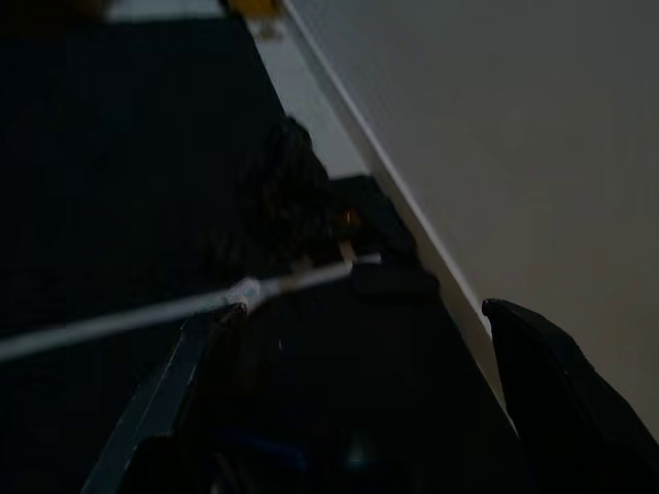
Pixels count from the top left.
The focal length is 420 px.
The distance from the camera to the spot at <446, 160> comes out to 80.3 centimetres.
As far as I can tell, the spot at <604, 273> is 53.9 centimetres from the camera.
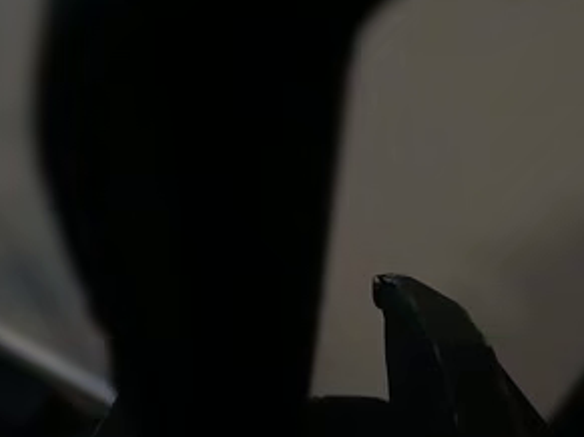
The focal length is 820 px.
The distance from the camera to the spot at <468, 205> comes out to 31.1 centimetres.
As far as I can tell, the spot at <17, 159> is 51.2 centimetres from the camera.
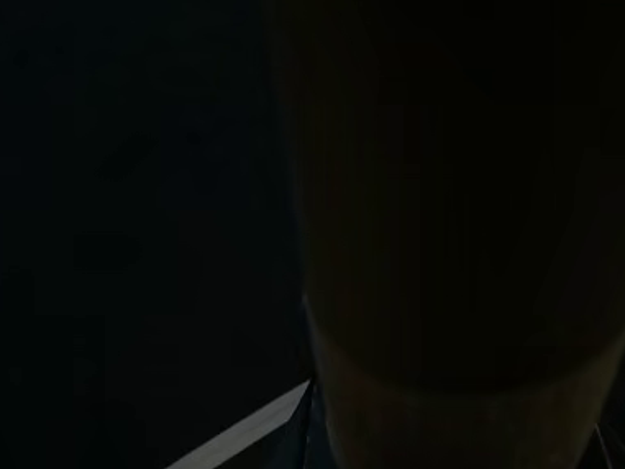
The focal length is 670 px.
The distance from the camera to the spot at <547, 115> comes out to 4.1 centimetres.
As far as I can tell, the spot at <389, 407> is 5.5 centimetres from the camera.
